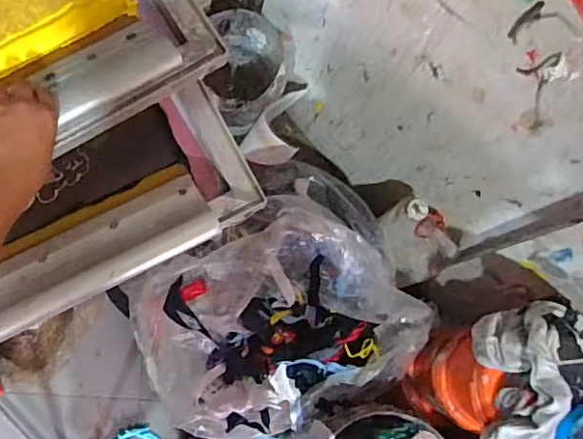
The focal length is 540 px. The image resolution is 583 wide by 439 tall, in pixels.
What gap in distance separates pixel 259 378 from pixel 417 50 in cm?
70.5

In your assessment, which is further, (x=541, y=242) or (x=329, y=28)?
(x=329, y=28)

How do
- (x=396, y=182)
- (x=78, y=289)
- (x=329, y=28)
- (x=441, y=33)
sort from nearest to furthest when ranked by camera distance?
(x=78, y=289), (x=441, y=33), (x=329, y=28), (x=396, y=182)

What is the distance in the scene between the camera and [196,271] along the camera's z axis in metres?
1.07

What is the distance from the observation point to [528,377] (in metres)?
0.94

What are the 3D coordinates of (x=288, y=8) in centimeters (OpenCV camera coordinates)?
(-1.8, -45.6, 126.9)

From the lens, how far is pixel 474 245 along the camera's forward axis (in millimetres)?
1292

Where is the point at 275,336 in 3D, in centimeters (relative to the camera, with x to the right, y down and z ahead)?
(-3.8, 24.7, 112.9)

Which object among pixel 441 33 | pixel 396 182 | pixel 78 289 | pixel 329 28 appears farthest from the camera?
pixel 396 182

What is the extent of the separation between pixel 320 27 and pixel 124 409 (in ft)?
3.31

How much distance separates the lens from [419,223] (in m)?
1.26

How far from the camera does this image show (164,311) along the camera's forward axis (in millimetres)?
1103

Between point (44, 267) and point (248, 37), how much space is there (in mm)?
941

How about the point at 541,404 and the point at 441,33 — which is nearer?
the point at 541,404

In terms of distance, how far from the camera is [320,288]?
3.648ft

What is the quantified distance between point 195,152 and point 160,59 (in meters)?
0.15

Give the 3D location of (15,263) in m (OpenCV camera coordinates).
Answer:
(-0.339, 0.054, 0.623)

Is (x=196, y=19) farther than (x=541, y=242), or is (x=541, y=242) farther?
(x=541, y=242)

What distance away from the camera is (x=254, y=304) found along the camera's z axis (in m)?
1.06

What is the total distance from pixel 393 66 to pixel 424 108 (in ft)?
0.34

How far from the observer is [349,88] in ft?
4.25

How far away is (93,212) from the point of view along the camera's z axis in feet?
2.25

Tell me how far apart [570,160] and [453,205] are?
13.38 inches
